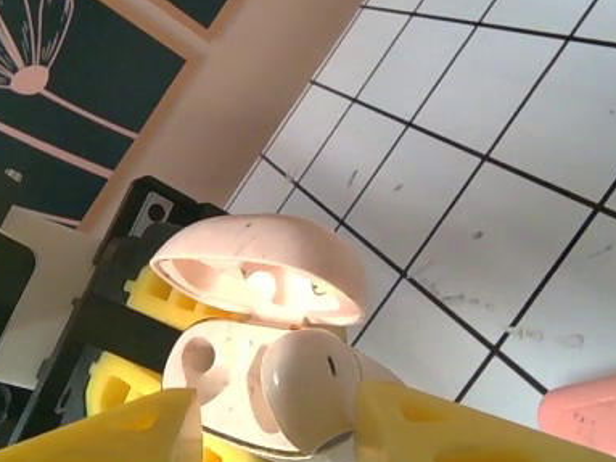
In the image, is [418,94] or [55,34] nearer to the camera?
[418,94]

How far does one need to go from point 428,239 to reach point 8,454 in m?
0.411

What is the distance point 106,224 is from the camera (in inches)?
29.84

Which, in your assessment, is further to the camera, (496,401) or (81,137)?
(81,137)

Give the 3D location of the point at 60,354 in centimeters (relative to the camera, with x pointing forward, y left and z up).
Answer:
(17.2, 6.8, -3.4)

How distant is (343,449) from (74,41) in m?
0.657

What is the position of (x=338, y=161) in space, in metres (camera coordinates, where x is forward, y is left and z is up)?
(0.593, -0.028, 0.065)

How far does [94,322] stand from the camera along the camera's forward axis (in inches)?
6.79

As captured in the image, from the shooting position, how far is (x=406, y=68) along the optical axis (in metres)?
0.580

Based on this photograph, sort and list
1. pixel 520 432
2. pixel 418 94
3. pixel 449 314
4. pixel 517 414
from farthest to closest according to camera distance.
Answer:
pixel 418 94 → pixel 449 314 → pixel 517 414 → pixel 520 432

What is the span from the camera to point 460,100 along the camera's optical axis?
1.644ft

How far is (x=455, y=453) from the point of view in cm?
7.2

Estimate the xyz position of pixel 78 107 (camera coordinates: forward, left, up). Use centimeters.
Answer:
(69.5, 26.1, 14.0)

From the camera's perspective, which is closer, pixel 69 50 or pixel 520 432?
pixel 520 432

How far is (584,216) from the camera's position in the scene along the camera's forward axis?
0.376 metres

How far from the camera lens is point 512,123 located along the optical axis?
44.9 centimetres

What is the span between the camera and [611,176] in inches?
14.72

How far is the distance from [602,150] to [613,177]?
0.022 m

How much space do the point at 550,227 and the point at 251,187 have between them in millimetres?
380

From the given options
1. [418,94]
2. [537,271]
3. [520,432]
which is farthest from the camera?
[418,94]

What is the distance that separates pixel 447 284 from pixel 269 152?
33.3 cm

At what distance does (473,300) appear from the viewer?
409mm

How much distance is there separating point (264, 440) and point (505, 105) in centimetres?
39.8
